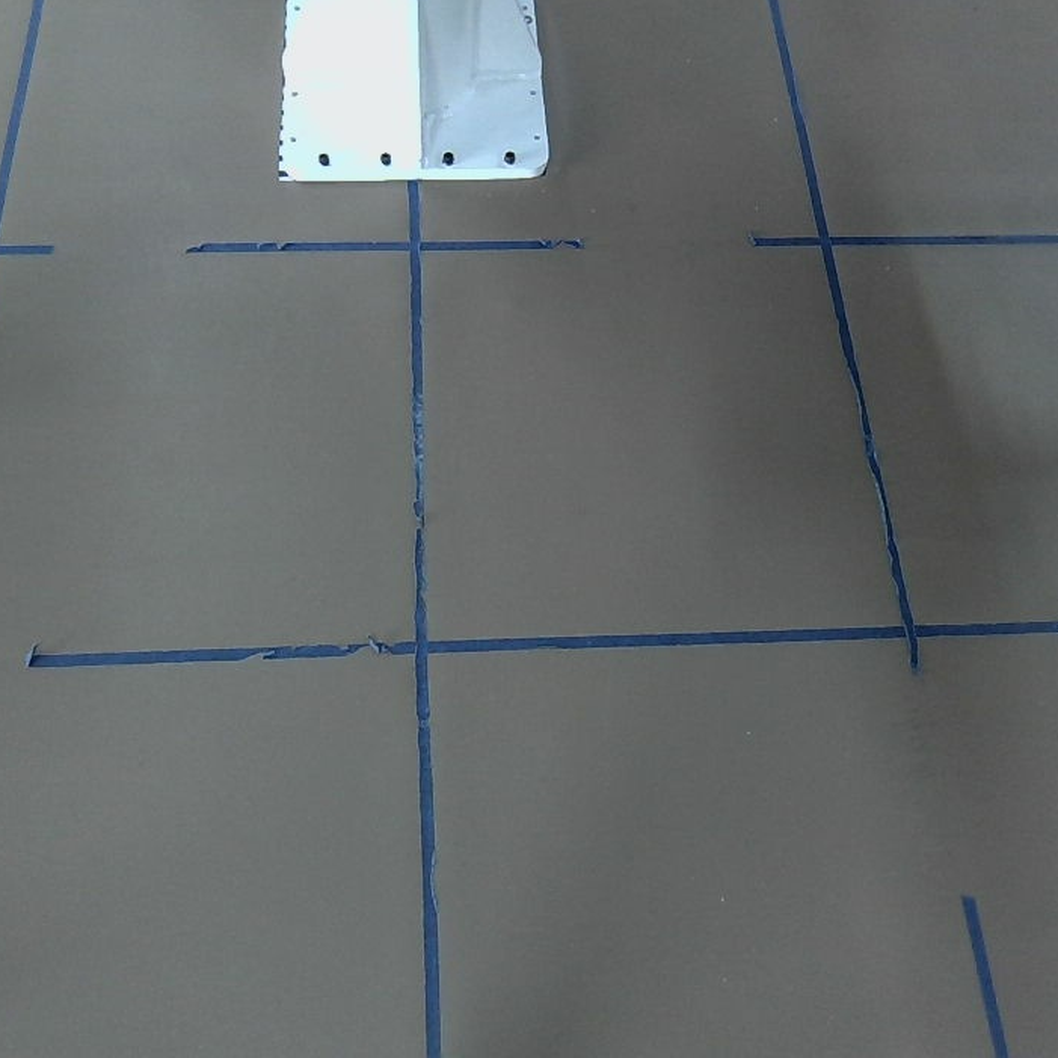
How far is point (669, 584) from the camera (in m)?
0.87
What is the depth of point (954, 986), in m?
0.74
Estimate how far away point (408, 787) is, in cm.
78.6
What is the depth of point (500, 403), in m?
0.93
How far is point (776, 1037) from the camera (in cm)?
72.8
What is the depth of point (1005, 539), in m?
0.89
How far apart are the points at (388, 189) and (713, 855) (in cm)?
67.5
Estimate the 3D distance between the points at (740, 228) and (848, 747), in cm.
50.9
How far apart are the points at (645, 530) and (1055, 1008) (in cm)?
46.0
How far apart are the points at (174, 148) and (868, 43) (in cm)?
74.5
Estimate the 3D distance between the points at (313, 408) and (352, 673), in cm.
24.5
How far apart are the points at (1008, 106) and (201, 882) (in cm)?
109.4
